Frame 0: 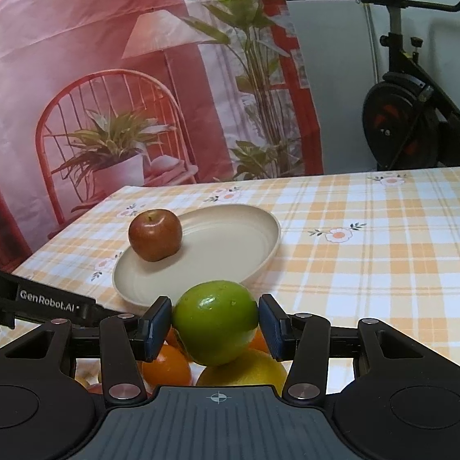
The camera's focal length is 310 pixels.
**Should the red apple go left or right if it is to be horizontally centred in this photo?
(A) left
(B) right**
B

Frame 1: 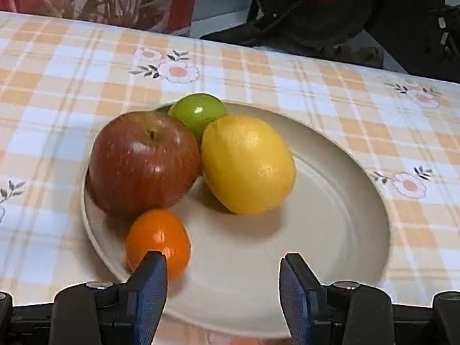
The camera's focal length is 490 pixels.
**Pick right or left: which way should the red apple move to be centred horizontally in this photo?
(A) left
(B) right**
B

